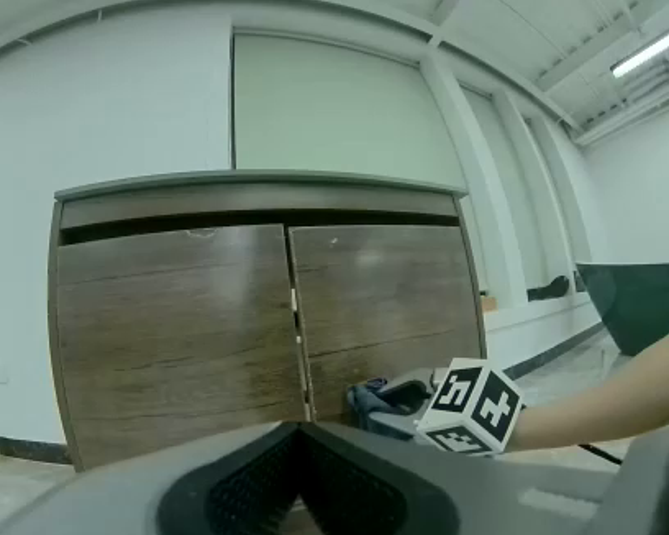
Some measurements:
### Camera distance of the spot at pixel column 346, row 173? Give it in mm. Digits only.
422

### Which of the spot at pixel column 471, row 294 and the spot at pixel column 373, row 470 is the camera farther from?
spot at pixel column 471, row 294

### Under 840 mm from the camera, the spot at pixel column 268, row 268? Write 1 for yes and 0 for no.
1

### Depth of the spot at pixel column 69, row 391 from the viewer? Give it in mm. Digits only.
193

